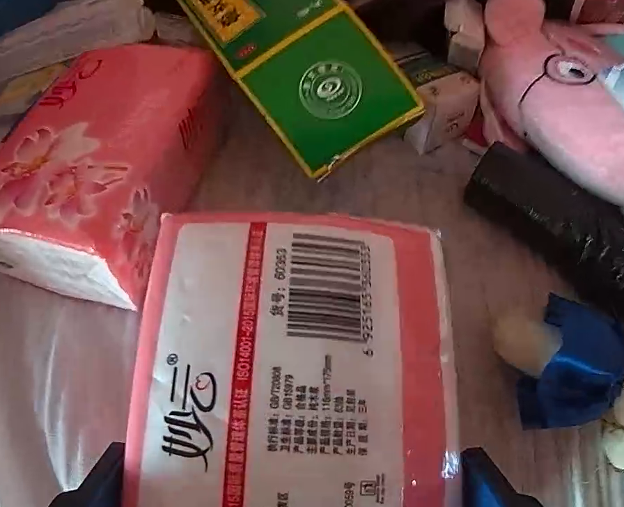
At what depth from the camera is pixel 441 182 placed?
198mm

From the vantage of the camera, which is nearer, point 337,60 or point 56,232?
point 56,232

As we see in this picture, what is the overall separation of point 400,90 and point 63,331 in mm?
163

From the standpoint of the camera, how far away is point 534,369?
0.399 feet

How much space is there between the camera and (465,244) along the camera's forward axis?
179 mm

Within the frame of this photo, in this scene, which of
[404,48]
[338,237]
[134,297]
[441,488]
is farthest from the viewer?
[404,48]

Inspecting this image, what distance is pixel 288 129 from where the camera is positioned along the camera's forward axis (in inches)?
6.18

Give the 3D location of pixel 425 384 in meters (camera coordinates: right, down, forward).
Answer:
(0.028, 0.031, 0.098)

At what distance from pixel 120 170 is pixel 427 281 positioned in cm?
10.7

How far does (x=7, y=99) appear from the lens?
0.730ft

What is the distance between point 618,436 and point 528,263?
0.278ft

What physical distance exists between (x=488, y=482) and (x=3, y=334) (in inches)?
7.34

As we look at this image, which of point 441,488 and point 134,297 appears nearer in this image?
point 441,488

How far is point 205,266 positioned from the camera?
109 mm

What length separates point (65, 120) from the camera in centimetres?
15.1

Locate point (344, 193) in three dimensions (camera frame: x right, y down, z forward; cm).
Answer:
(1.5, -2.7, 19.2)

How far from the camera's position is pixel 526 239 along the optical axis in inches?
6.89

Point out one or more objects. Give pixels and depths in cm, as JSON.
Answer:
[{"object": "table", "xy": [1, 418], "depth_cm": 12.7}, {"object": "green box", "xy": [294, 48], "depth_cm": 15.3}, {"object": "pink tissue pack", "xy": [286, 418], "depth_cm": 9.0}]
